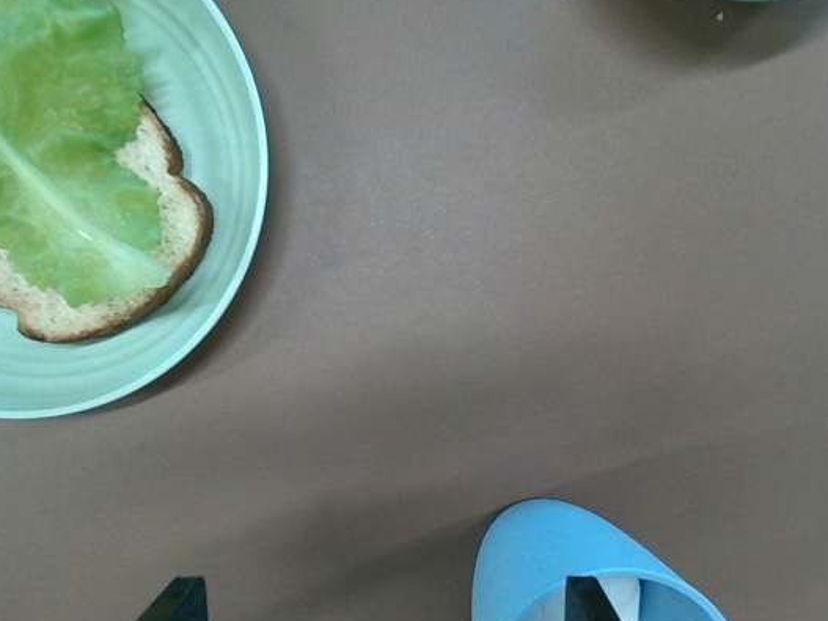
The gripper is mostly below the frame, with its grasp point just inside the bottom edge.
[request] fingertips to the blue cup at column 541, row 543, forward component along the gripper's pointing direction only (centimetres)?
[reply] 4.6 centimetres
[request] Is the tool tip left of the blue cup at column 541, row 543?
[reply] yes
